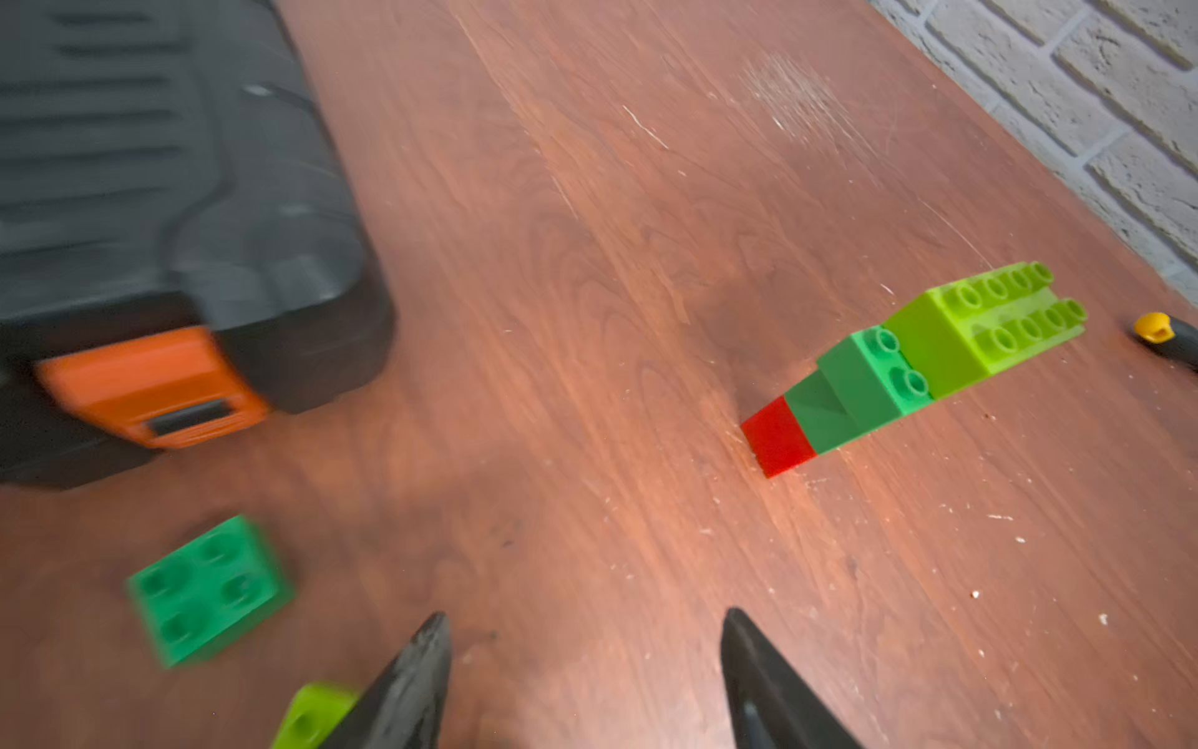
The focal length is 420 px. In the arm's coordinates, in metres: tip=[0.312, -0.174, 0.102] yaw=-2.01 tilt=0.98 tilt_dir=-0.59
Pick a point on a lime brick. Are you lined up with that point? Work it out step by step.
Lime brick: pixel (311, 717)
Going straight down, the gripper lands at: (541, 626)
Offset right in the image ≈ -0.075 m
Offset up in the image ≈ -0.024 m
Image right, in the arm's axes = (cos(yaw), sin(yaw)) = (cos(-2.01), sin(-2.01)) = (-0.425, -0.905)
Image up, in the arm's axes = (-sin(yaw), cos(yaw)) = (0.905, -0.425)
Move = offset right * image right + offset up * image up = -0.075 * (-0.425, -0.905) + (-0.024) * (0.905, -0.425) = (0.010, 0.078) m
Goal = tip + move = (0.312, -0.174) + (0.010, 0.078) = (0.322, -0.096) m
Distance to move = sqrt(0.010^2 + 0.078^2) = 0.079 m
Lined up (within 0.02 m)? 0.079 >= 0.02, so no
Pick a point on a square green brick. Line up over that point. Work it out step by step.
Square green brick: pixel (208, 587)
Going straight down, the gripper lands at: (541, 626)
Offset right in the image ≈ -0.116 m
Offset up in the image ≈ 0.012 m
Image right, in the arm's axes = (cos(yaw), sin(yaw)) = (cos(-2.01), sin(-2.01)) = (-0.425, -0.905)
Image up, in the arm's axes = (-sin(yaw), cos(yaw)) = (0.905, -0.425)
Move = offset right * image right + offset up * image up = -0.116 * (-0.425, -0.905) + 0.012 * (0.905, -0.425) = (0.060, 0.100) m
Goal = tip + move = (0.312, -0.174) + (0.060, 0.100) = (0.372, -0.074) m
Distance to move = sqrt(0.060^2 + 0.100^2) = 0.117 m
Lined up before the move (within 0.02 m)? 0.117 >= 0.02, so no
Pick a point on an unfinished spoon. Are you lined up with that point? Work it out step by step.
Unfinished spoon: pixel (908, 363)
Going straight down, the gripper lands at: (541, 626)
Offset right in the image ≈ 0.118 m
Offset up in the image ≈ 0.078 m
Image right, in the arm's axes = (cos(yaw), sin(yaw)) = (cos(-2.01), sin(-2.01)) = (-0.425, -0.905)
Image up, in the arm's axes = (-sin(yaw), cos(yaw)) = (0.905, -0.425)
Move = offset right * image right + offset up * image up = 0.118 * (-0.425, -0.905) + 0.078 * (0.905, -0.425) = (0.020, -0.140) m
Goal = tip + move = (0.312, -0.174) + (0.020, -0.140) = (0.332, -0.314) m
Distance to move = sqrt(0.020^2 + (-0.140)^2) = 0.141 m
Lined up (within 0.02 m)? 0.141 >= 0.02, so no
